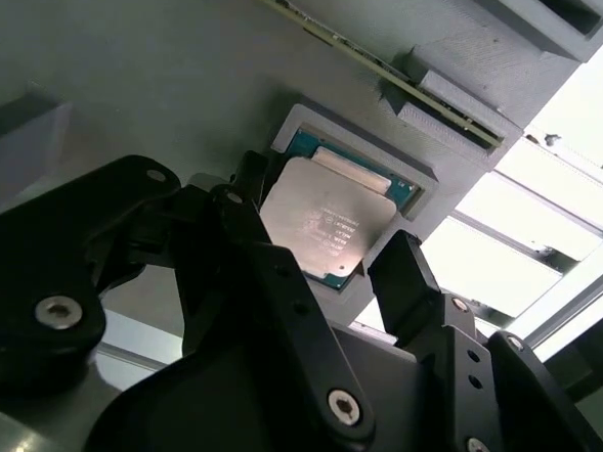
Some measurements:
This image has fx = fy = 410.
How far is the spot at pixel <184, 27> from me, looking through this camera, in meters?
0.126 m.
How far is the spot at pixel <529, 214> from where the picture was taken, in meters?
0.167 m.
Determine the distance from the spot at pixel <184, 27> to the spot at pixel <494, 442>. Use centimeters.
13.5 cm.
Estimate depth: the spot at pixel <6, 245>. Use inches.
2.6 in.
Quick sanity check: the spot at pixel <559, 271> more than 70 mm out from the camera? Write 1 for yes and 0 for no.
1
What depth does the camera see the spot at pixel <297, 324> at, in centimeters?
7.3 cm.
